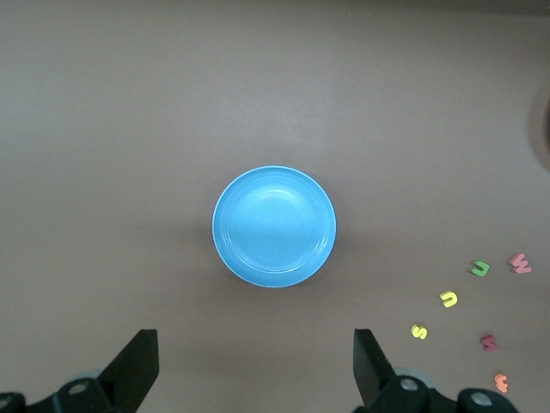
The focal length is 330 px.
How far off is the surface at x=258, y=281 from whoever took this picture (cm)?
54.6 centimeters or so.
How far does the surface at x=78, y=359 lie from the point of view of this shot (cm)?
Close to 58.6 centimeters.
Give the 3D distance separating the surface at x=59, y=300 and the surface at x=78, y=359. [cm]
11.1 centimeters or so.
